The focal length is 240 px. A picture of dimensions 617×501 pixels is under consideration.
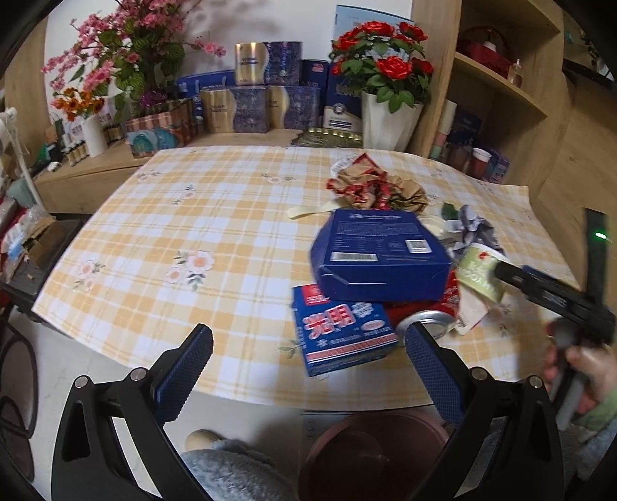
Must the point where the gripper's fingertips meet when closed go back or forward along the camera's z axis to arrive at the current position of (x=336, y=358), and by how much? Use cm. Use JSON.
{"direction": "forward", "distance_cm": 5.2}

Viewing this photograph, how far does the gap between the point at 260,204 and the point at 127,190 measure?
334 millimetres

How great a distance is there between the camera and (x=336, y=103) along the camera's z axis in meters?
0.71

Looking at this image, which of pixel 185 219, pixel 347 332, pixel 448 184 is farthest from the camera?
pixel 448 184

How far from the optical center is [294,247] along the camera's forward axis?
31.8cm

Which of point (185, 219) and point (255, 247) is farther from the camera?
point (185, 219)

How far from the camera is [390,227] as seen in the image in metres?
0.26

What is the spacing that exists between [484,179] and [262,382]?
0.96 m

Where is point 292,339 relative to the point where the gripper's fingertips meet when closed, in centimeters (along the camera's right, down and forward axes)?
(-1.4, 5.0, 10.0)

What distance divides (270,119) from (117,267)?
68.0 centimetres

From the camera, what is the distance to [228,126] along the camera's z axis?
699 mm

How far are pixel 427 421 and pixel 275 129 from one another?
2.986 ft

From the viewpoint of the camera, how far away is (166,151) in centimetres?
54.4

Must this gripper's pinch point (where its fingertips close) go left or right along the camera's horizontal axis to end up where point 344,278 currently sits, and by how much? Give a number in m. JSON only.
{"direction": "right", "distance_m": 0.032}

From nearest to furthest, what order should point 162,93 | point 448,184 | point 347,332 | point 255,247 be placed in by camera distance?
1. point 347,332
2. point 255,247
3. point 448,184
4. point 162,93

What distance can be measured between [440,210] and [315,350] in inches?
15.53

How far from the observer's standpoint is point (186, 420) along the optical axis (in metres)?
0.50

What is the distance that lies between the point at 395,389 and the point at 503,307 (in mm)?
232

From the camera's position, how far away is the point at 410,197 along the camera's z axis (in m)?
0.33

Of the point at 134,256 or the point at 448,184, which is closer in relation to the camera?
the point at 134,256

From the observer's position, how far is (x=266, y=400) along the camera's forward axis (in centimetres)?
18.5

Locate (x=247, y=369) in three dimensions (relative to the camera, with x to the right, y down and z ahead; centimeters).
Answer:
(-5.6, 10.8, 20.4)

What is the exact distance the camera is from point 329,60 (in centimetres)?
64.9

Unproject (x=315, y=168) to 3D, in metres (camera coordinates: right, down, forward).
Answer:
(0.019, -0.188, 0.482)

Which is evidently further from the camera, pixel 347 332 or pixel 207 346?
pixel 347 332

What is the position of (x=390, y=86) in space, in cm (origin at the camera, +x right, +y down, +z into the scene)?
(19.8, -40.1, 42.8)

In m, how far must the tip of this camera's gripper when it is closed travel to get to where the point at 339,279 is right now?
0.08
